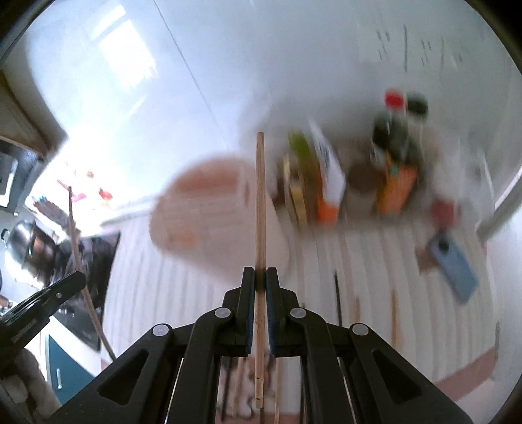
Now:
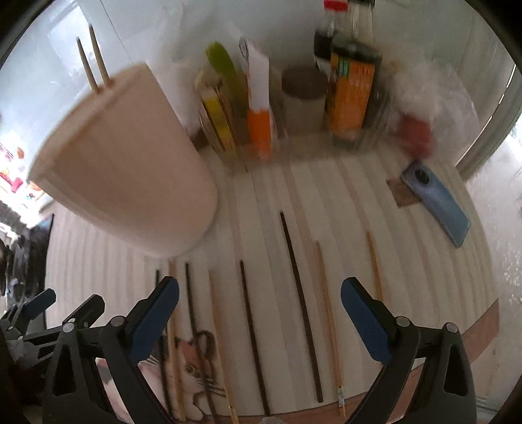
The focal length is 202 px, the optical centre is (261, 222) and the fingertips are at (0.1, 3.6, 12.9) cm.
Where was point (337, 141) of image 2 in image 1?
[382, 218]
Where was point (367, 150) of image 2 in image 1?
[404, 224]
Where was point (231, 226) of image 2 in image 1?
[298, 279]
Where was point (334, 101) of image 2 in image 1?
[384, 190]
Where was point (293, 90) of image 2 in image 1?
[355, 184]
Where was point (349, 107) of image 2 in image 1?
[395, 198]
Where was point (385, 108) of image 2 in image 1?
[422, 193]
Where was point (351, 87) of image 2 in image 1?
[398, 183]
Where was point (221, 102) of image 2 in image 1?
[303, 190]
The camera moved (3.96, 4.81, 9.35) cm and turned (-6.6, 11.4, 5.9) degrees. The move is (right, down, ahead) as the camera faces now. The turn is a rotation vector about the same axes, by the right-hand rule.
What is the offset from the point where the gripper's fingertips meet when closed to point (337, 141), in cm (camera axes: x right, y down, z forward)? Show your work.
In image 1: (382, 218)
Lens distortion: too large to triangulate
Depth ~ 23.9 cm
Right of the camera ~ 10.1 cm
Down from the camera ~ -10.7 cm
Offset = (right, down, depth) - fingertips = (10.1, -10.7, 23.9) - (0.1, 3.6, 12.9) = (10.0, -14.3, 11.0) cm
Would the fingertips close on that exact spot? no
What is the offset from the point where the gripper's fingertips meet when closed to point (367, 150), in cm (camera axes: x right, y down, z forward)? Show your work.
In image 1: (404, 224)
Lens distortion: too large to triangulate
Depth ~ 25.4 cm
Right of the camera ~ 15.8 cm
Down from the camera ~ -10.6 cm
Offset = (right, down, depth) - fingertips = (15.8, -10.6, 25.4) - (0.1, 3.6, 12.9) = (15.7, -14.2, 12.5) cm
Would the fingertips close on that exact spot? no
